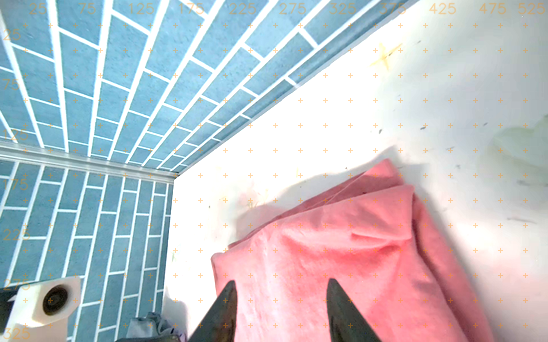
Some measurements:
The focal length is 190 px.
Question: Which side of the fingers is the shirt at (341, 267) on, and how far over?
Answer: The lateral offset of the shirt at (341, 267) from the gripper fingertips is 52mm right.

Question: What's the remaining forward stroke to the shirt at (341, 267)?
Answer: The forward offset of the shirt at (341, 267) from the gripper's fingertips along the tool axis is 45mm.

